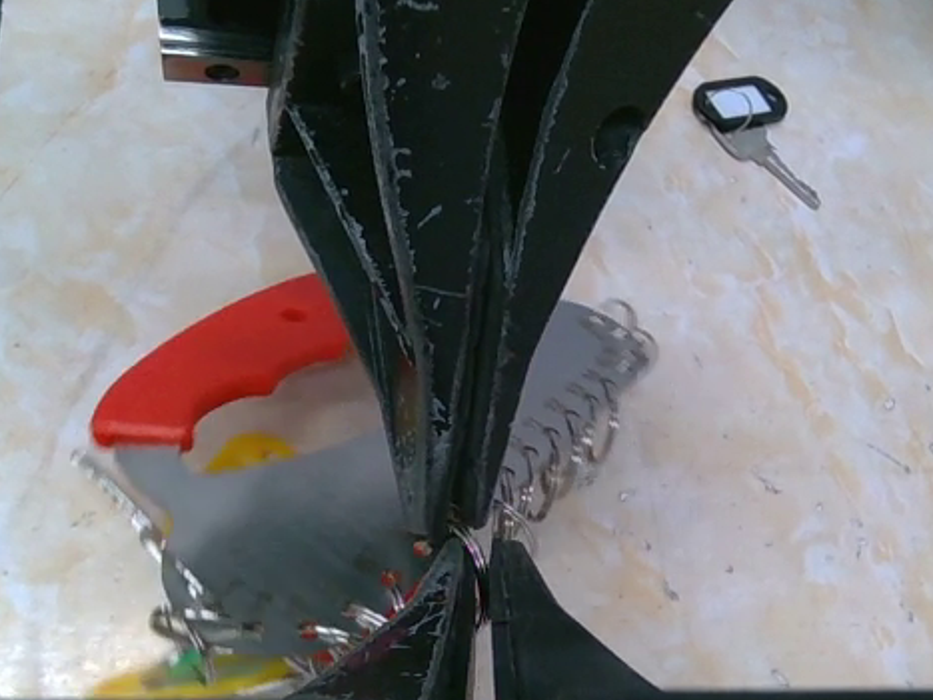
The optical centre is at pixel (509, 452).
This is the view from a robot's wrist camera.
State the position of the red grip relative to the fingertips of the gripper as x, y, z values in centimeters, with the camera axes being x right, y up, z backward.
(-6.5, 4.5, -4.7)
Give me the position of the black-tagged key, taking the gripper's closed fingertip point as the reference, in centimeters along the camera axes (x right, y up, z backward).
(9.7, 15.9, -15.8)
